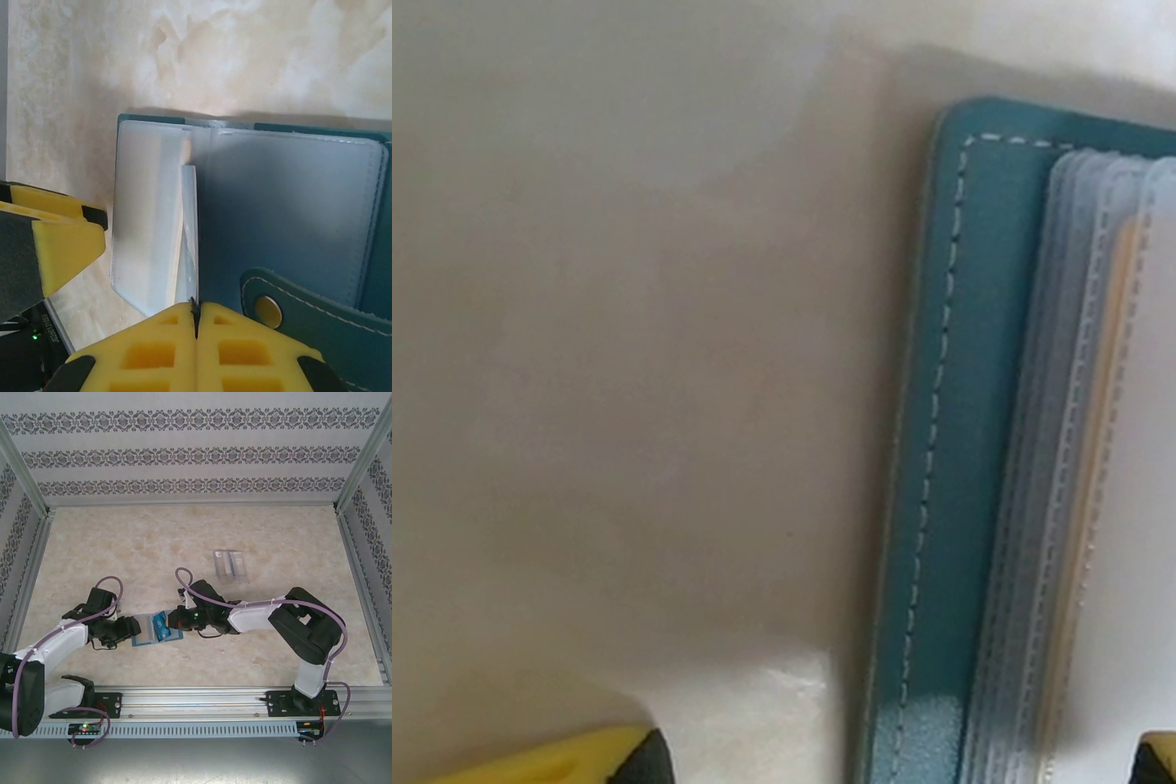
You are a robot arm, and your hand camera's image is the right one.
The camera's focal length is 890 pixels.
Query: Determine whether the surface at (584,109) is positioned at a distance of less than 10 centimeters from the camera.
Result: Yep.
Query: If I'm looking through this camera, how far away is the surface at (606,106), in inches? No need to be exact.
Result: I'd estimate 3 inches.
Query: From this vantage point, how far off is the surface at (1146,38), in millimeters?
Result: Around 90 millimeters.
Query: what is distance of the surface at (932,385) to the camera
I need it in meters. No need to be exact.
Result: It's 0.09 meters away.
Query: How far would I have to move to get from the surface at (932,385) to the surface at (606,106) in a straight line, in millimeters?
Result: Around 38 millimeters, point to point.
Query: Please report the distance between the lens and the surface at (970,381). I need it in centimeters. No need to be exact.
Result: Approximately 9 centimeters.
